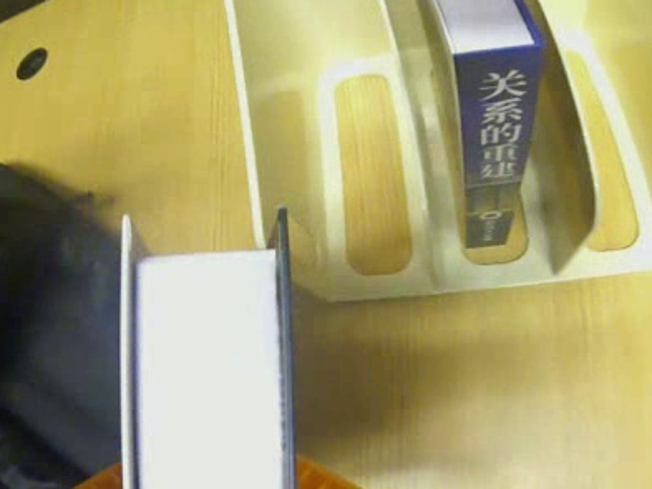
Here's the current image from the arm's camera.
The real-world distance between the cream bookshelf seen at [626, 55] and point [29, 302] is approximately 546 millimeters.
The estimated depth of the cream bookshelf seen at [626, 55] from the camera is 335 millimeters.
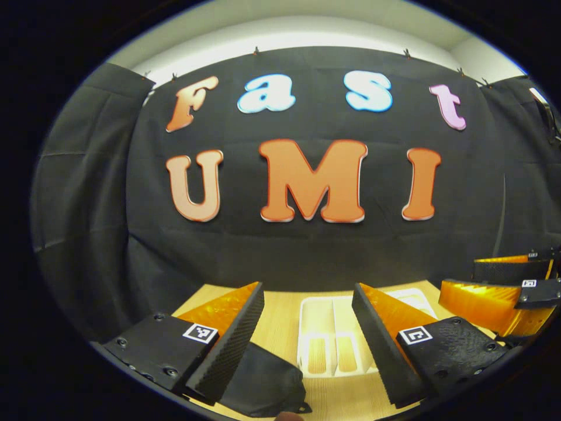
The real-world distance between the black cloth wall seen at [314, 252] and point [294, 303] is approximately 253 millimeters.
The estimated depth of point [214, 282] from the camera is 746 millimeters.
